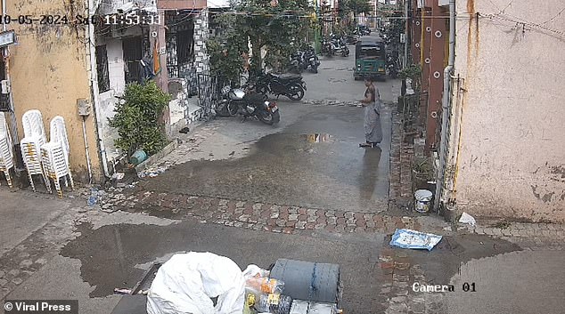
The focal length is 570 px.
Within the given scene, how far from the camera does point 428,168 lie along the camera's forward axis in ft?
29.5

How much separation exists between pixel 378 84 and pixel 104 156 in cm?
1397

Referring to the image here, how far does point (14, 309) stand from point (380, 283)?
3947mm

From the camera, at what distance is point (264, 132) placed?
13.6m

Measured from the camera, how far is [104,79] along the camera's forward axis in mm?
12430

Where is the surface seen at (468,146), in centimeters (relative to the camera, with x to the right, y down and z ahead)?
(252, -15, 775)

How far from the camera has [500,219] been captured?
7.96 metres

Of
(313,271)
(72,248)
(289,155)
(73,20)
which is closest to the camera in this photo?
(313,271)

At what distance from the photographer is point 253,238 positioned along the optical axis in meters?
7.63

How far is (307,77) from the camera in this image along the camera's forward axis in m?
23.7

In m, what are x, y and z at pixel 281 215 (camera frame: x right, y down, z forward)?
(-0.02, 0.87, 8.42)

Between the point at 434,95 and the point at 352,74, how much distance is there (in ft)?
47.2

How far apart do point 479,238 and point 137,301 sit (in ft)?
16.3

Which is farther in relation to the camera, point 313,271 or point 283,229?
point 283,229

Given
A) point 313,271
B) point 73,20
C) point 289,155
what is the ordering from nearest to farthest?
point 313,271
point 73,20
point 289,155

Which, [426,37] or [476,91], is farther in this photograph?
[426,37]

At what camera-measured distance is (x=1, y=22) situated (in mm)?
9117

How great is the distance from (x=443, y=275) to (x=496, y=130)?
7.31 ft

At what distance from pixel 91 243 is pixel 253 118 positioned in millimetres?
7795

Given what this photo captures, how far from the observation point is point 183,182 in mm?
9883

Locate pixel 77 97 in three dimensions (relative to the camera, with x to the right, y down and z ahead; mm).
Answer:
(-3260, -952, 9094)

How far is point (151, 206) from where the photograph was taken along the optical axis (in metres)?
8.77

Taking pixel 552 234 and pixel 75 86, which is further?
pixel 75 86
